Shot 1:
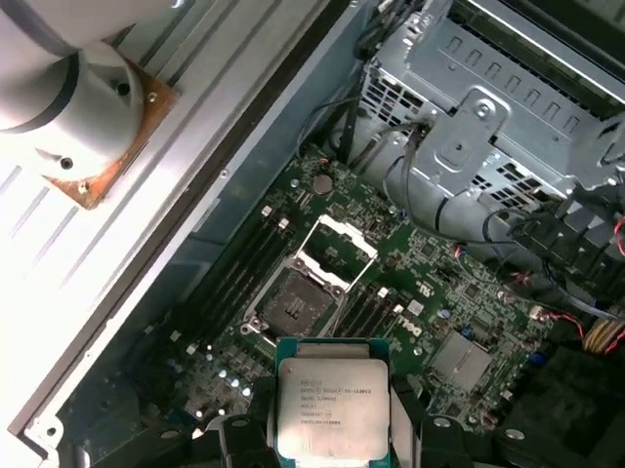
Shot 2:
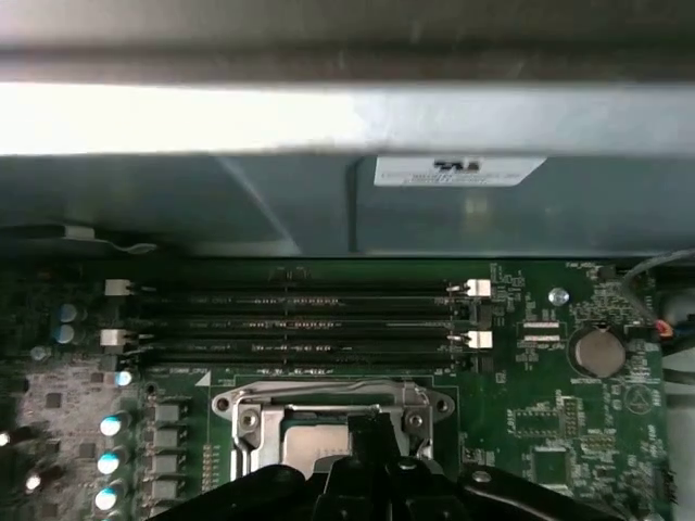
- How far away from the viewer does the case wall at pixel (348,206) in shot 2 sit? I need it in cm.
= 10.9
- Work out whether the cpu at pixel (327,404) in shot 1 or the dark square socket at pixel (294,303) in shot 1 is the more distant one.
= dark square socket
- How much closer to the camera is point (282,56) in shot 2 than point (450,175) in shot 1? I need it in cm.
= 26.2
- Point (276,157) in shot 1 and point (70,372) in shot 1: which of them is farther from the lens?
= point (276,157) in shot 1
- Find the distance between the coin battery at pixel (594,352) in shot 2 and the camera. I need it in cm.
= 18.0
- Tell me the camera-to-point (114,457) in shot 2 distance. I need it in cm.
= 17.4
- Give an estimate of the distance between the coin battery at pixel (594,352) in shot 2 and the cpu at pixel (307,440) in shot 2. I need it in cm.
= 12.5
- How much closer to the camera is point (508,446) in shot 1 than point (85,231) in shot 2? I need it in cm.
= 4.9
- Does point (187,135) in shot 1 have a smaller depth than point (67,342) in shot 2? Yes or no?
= no
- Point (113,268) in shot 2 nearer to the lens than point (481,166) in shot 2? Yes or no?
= no
